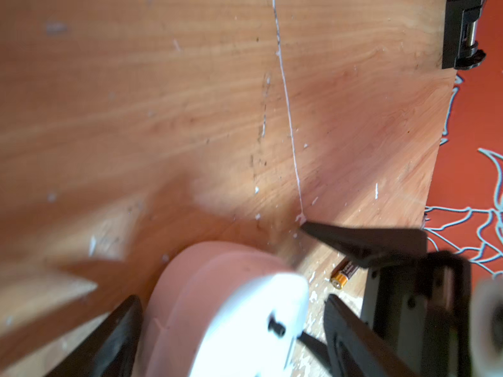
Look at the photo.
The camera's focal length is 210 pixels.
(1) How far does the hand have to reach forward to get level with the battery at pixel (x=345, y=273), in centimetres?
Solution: About 12.2 cm, forward only.
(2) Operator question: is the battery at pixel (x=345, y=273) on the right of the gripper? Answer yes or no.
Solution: Yes.
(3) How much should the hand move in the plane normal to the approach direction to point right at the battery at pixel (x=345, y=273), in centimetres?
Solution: You'd move 13.5 cm right and 11.7 cm down.
